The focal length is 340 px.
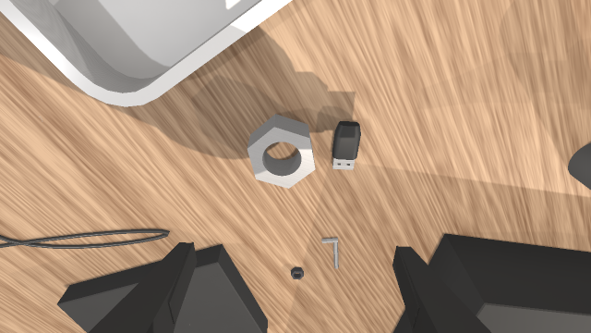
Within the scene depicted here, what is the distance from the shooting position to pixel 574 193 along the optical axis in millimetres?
254

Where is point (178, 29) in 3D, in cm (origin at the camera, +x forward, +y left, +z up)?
(18.9, 6.4, 7.5)

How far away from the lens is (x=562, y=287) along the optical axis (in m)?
0.24

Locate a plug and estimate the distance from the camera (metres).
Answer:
(345,144), 0.220 metres

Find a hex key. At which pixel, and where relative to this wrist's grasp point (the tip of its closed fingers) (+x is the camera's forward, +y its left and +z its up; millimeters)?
[334,249], offset (143, -32, -33)

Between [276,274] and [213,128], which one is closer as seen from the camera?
[213,128]

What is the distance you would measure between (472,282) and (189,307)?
21.5cm

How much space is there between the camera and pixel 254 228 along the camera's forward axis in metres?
0.27

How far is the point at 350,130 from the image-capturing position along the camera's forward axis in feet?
0.71

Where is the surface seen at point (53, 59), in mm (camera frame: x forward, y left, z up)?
(171, 121, 53)

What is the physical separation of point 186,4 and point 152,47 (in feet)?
0.10

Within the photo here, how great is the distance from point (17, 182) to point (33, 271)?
91 millimetres

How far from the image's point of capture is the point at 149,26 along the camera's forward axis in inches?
7.40

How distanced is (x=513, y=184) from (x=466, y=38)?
118mm

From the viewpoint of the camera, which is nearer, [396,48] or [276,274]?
[396,48]

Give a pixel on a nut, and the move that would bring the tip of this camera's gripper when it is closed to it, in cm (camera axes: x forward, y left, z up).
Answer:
[276,166], offset (9.5, 1.2, 3.3)

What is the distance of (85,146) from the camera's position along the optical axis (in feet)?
0.75

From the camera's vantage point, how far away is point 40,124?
0.720 feet

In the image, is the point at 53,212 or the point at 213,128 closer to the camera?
the point at 213,128

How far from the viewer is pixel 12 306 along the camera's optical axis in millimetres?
309

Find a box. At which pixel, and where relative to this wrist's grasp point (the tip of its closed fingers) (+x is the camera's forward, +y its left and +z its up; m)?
(202, 306), offset (0.149, 0.076, -0.081)
